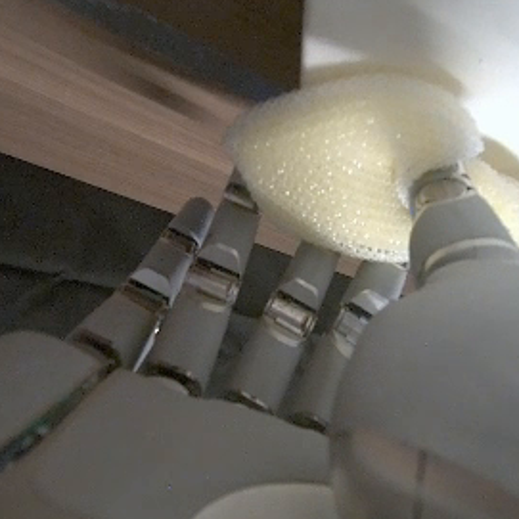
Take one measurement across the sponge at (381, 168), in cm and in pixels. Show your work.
Physical span ≈ 5.2 cm
Edge pixels: (366, 74), (396, 262)
Span in pixels = √((396 - 366)² + (262 - 74)²) = 190 px
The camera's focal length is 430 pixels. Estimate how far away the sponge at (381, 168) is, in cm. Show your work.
Distance from the camera = focal length × physical span / span in pixels = 430 × 5.2 / 190 = 11.8 cm
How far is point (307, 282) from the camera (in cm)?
14.0
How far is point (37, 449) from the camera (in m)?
0.063
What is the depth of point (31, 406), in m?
0.066
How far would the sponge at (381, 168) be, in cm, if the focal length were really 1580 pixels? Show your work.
Distance from the camera = focal length × physical span / span in pixels = 1580 × 5.2 / 190 = 43.2 cm
